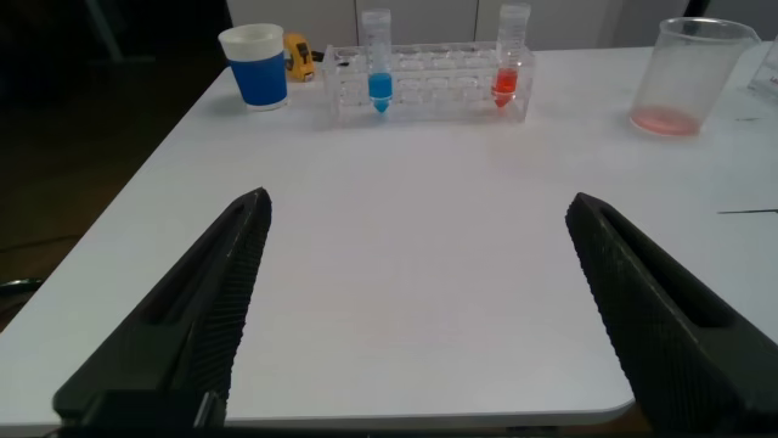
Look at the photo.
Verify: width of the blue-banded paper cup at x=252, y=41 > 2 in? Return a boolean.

true

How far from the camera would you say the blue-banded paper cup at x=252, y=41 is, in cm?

approx. 45.5 cm

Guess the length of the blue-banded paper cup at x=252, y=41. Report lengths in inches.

approx. 4.2 in

